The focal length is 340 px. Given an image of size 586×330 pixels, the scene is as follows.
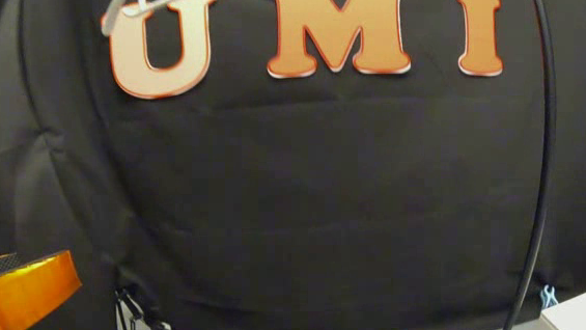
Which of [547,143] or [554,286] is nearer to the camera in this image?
[547,143]

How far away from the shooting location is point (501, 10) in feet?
2.57

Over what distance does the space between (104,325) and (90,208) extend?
41.0 centimetres

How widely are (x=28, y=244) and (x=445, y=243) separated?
4.197 ft

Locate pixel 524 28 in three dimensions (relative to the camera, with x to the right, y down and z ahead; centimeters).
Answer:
(73.3, -52.9, 79.8)

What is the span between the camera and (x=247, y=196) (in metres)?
0.88

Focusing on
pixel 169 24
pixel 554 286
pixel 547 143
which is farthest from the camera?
pixel 554 286

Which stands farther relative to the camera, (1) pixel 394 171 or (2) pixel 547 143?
(1) pixel 394 171

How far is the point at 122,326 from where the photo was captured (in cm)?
80.8

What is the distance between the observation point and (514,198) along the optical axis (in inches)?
36.55

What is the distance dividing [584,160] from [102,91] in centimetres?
164.6

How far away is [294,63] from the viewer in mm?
820

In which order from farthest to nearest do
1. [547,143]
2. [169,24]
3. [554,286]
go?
[554,286], [169,24], [547,143]

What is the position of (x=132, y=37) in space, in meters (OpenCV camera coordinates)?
(-0.429, -0.393, 0.754)

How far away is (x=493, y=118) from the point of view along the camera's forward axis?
2.832ft

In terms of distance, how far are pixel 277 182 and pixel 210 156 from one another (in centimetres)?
19.4

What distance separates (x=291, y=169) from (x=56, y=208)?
26.60 inches

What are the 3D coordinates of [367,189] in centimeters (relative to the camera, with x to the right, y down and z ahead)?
(20.6, 7.5, 89.4)

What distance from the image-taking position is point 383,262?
94.8 cm

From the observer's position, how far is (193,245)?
881 mm

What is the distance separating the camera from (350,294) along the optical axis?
0.97 metres

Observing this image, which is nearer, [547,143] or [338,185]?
[547,143]

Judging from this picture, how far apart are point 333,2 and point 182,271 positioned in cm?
94.7
